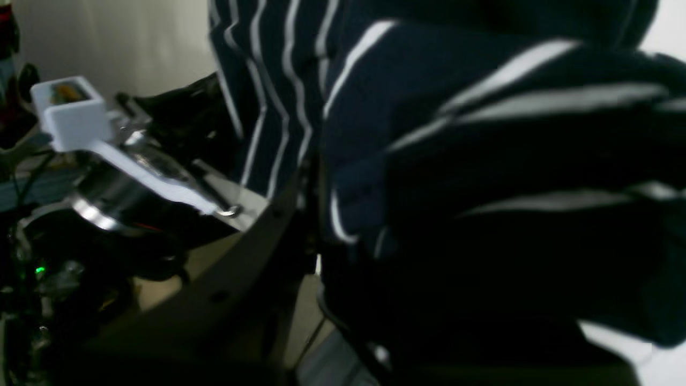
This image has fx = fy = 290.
Checking point [132, 149] against point [42, 44], the one with less depth is point [132, 149].
The estimated distance from point [177, 36] to point [76, 59] is 30 cm.
Measured from the camera, point [177, 36] is 30 cm away.
In this image, the depth of point [129, 34] is roughly 35 cm.
From the camera's viewpoint, the farther of point [44, 46] and point [167, 328] is point [44, 46].
The camera is separated from point [76, 59] by 46 cm.
